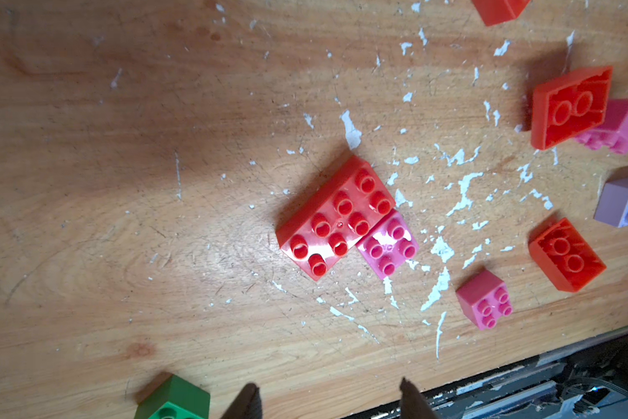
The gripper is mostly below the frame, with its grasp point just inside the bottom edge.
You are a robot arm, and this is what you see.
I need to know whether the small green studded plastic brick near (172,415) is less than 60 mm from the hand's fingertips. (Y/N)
N
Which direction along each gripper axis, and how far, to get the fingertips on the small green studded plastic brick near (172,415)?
left by 92 mm; down by 77 mm; forward by 43 mm
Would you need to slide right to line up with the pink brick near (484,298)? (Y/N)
Y
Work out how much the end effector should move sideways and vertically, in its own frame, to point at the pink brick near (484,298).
right by 121 mm; down by 48 mm
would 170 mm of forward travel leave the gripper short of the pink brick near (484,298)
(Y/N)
N
